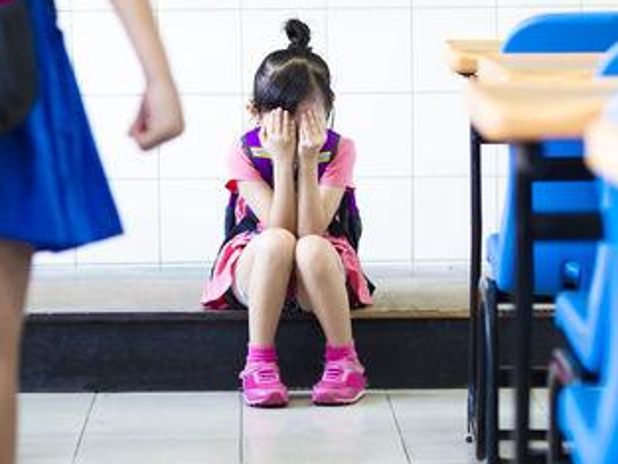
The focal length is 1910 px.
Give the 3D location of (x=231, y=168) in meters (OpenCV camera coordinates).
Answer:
(-0.18, -0.15, 4.47)

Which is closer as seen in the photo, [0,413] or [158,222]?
[0,413]

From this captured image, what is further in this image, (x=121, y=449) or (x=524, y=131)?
(x=121, y=449)

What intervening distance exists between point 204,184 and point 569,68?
2356mm

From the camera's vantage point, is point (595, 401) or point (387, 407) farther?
point (387, 407)

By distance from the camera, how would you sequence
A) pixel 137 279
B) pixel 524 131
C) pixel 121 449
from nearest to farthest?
pixel 524 131 < pixel 121 449 < pixel 137 279

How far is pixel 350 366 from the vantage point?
14.1 feet

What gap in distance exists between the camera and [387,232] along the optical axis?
5.20 m

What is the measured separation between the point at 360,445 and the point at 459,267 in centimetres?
137

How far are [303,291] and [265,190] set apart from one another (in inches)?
9.8

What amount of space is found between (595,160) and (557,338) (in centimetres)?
292

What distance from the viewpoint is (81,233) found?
235cm

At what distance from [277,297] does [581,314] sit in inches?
66.6

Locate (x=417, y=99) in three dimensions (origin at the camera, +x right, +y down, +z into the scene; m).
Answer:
(0.29, -0.36, 5.17)

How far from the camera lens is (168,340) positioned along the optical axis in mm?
4492

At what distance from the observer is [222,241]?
505 centimetres

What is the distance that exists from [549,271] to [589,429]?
125cm

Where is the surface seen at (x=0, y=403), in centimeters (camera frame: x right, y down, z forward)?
(-37, 21, 232)

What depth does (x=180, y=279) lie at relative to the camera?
16.4 ft

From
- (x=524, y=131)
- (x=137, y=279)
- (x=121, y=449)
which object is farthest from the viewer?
(x=137, y=279)

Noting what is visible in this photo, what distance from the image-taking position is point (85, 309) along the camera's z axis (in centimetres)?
454

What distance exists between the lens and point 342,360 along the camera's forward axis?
14.2 ft

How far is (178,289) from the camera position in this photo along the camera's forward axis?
4.80 meters
